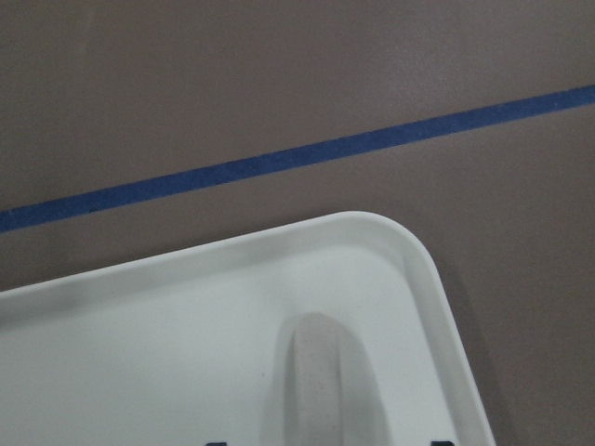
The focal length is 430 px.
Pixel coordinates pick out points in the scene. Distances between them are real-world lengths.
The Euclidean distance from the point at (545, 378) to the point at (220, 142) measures 6.8 inches.
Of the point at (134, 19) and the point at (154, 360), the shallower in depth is the point at (154, 360).
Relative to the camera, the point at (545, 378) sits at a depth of 6.9 inches.
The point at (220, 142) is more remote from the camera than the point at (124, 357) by 1.1 inches.
